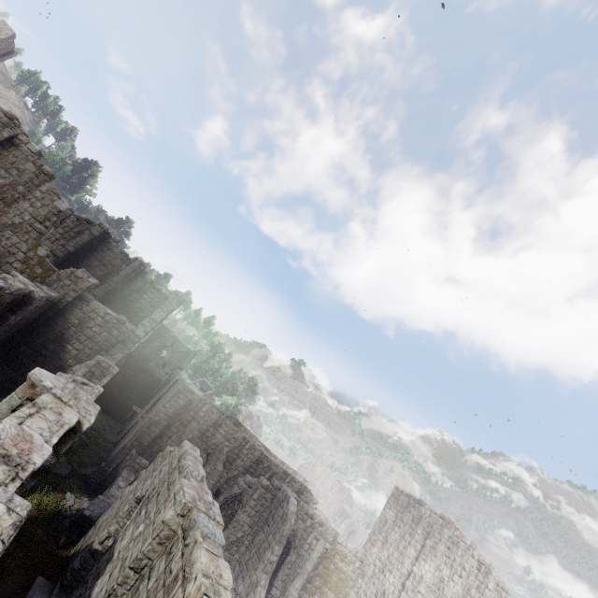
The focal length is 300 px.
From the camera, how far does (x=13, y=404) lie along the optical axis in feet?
20.3

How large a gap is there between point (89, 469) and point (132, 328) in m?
9.29

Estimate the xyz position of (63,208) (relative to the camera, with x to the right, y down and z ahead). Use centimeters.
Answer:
(-1524, -582, 1931)

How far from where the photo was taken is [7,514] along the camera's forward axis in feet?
9.84

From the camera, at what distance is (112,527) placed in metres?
11.3

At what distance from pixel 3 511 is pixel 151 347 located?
36.0 metres

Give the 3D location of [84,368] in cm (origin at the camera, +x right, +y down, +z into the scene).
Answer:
(-1088, 353, 1516)

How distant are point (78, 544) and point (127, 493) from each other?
2.72 meters

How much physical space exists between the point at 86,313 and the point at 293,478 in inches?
848

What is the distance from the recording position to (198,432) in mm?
24094

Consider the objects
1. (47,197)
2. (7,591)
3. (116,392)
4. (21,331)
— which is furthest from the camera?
(116,392)

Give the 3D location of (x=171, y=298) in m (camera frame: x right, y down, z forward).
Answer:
(-12.86, -0.05, 30.14)

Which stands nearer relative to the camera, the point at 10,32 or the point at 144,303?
the point at 144,303

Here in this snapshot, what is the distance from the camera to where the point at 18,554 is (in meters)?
11.0

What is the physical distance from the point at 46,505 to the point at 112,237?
2208cm

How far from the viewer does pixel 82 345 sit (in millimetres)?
19266

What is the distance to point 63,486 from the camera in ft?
52.3

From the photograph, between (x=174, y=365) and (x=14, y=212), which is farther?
(x=174, y=365)

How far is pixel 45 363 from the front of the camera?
18.4 m

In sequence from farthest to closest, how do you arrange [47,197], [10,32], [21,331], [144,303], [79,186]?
[79,186], [10,32], [144,303], [47,197], [21,331]

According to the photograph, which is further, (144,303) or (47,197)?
(144,303)

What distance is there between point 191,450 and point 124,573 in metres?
5.01

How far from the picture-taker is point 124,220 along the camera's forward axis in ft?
234
